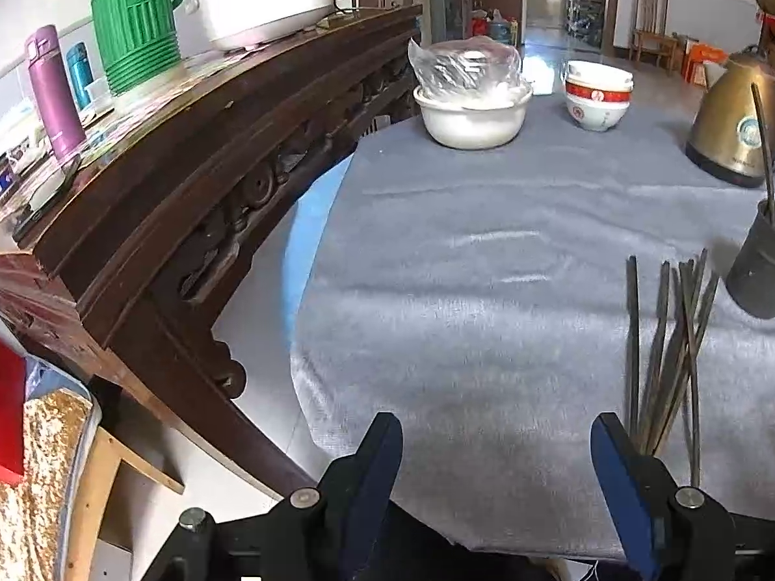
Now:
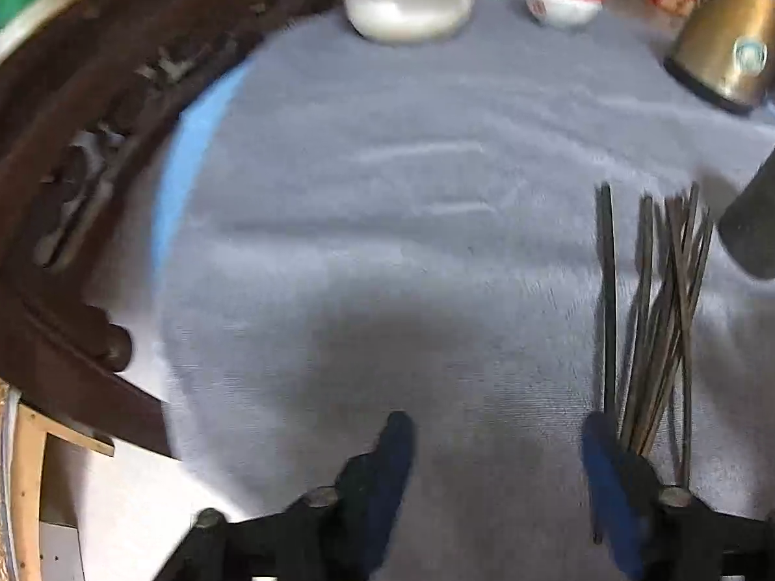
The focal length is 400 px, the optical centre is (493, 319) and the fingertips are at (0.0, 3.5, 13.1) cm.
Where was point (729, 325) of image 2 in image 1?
[735, 355]
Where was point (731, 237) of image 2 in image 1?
[736, 287]
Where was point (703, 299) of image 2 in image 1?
[710, 335]
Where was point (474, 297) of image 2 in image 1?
[535, 340]
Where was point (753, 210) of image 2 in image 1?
[749, 263]
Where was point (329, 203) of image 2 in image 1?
[424, 273]
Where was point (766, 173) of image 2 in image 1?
[755, 231]
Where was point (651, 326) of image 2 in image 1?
[666, 356]
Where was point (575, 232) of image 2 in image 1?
[610, 294]
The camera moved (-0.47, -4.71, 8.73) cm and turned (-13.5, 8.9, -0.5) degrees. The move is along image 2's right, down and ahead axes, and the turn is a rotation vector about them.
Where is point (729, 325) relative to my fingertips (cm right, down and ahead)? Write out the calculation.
Same point in image 1: (735, 355)
Lens distortion: too large to triangulate
Estimated depth ≈ 25.0 cm
Right of the camera ≈ 16.9 cm
Down from the camera ≈ 0.4 cm
From the fingertips = (right, down, depth) - fingertips = (16.9, 0.4, 25.0) - (0.0, 3.5, 13.1) = (16.9, -3.1, 11.9) cm
Is that point where the fingertips would close? no
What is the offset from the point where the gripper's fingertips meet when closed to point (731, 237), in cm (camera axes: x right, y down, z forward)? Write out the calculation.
Same point in image 1: (736, 287)
Lens distortion: large, but it mostly cancels out here
With the camera's turn undone = (736, 287) rotated by (13.5, -8.9, 0.5) degrees = (667, 197)
Disparity in x = 667 - 731 = -64 px
Pixels from centre = 667 - 493 = 174 px
Depth = (focal length × move right - pixels from centre × move ahead) / disparity = (400 × (-0.47) - 174 × 8.73) / (-64) = (-188 - 1519.02) / (-64) = -1707.02 / (-64) = 26.7 cm
Right of the camera ≈ 18.6 cm
Down from the camera ≈ -6.4 cm
From the fingertips = (right, down, depth) - fingertips = (18.6, -6.4, 26.7) - (0.0, 3.5, 13.1) = (18.6, -9.9, 13.6) cm
Is that point where the fingertips would close? no
